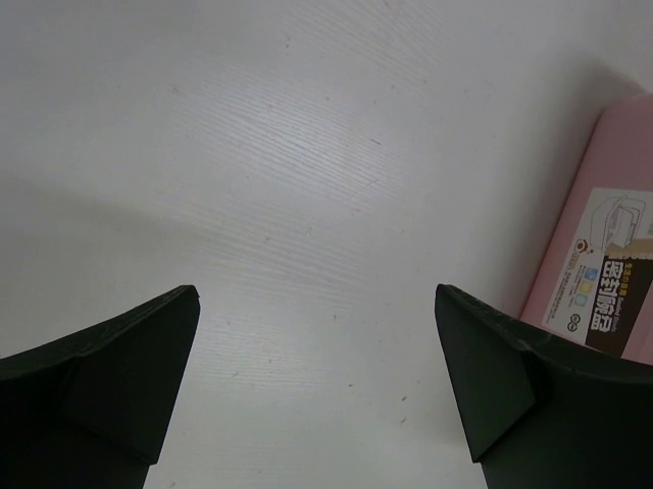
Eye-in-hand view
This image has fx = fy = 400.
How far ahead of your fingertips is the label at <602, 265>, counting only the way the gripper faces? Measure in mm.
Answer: 141 mm
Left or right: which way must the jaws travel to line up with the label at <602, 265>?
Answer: Right
